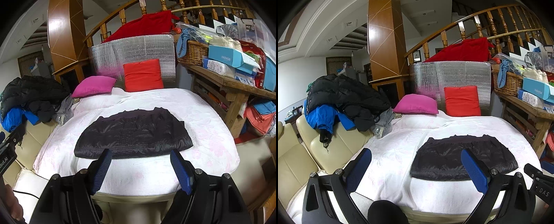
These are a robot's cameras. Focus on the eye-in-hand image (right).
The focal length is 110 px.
The pink cushion seen at 416,104 — depth?
A) 43.8 centimetres B) 90.8 centimetres C) 63.1 centimetres
B
Which of the spot at pixel 360,46 and the red cushion seen at 461,101 is at the greater distance from the camera?
A) the red cushion seen at 461,101 B) the spot at pixel 360,46
B
Figure out whether the spot at pixel 441,170 or the spot at pixel 439,60 is nearer the camera.
A) the spot at pixel 441,170 B) the spot at pixel 439,60
A
From where this photo was taken, how far away is the spot at pixel 431,186?
A) 21.1 centimetres B) 66.8 centimetres C) 37.6 centimetres
C
How far is the spot at pixel 441,60 from me, looking through this camera?
A) 200.8 centimetres B) 107.5 centimetres
B
How far is the spot at pixel 417,63 from where the picture was taken?
A) 69.8 centimetres B) 187.3 centimetres C) 114.4 centimetres D) 42.6 centimetres
C
Give an estimate of the distance between the pink cushion seen at 416,104 and the red cushion seen at 461,101.
A) 52.3 centimetres B) 25.9 centimetres C) 105.7 centimetres
A
Distance of the spot at pixel 354,171 from the lens?
A) 4.5 centimetres B) 7.2 centimetres
B
